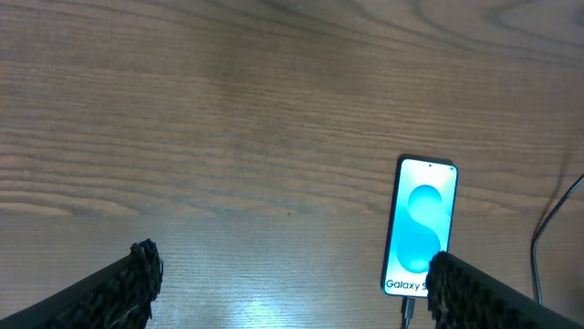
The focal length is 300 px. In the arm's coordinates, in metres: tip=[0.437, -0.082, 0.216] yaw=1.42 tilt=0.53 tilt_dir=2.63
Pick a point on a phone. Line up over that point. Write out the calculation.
Phone: pixel (426, 175)
Spot straight below the gripper: (250, 203)
Offset right in the image ≈ 0.201 m
Offset up in the image ≈ 0.031 m
Image right, in the arm's axes = (cos(yaw), sin(yaw)) = (cos(1.42), sin(1.42)) = (0.150, 0.989)
Image up, in the arm's axes = (-sin(yaw), cos(yaw)) = (-0.989, 0.150)
Move = offset right × image right + offset up × image up = 0.201 × (0.150, 0.989) + 0.031 × (-0.989, 0.150) = (-0.001, 0.203) m
New position = tip + move = (0.437, -0.082) + (-0.001, 0.203) = (0.436, 0.121) m
Length of the move = √((-0.001)² + 0.203²) = 0.203 m
Lined up already (within 0.02 m)? 0.203 ≥ 0.02, so no
